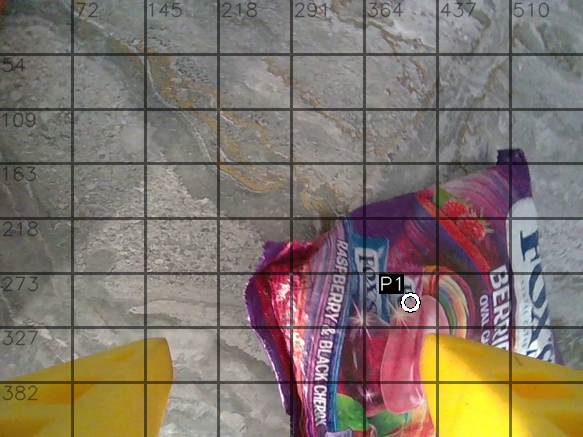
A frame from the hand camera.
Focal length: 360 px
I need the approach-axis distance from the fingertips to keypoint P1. 4.0cm
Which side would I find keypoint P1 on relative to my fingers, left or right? Right
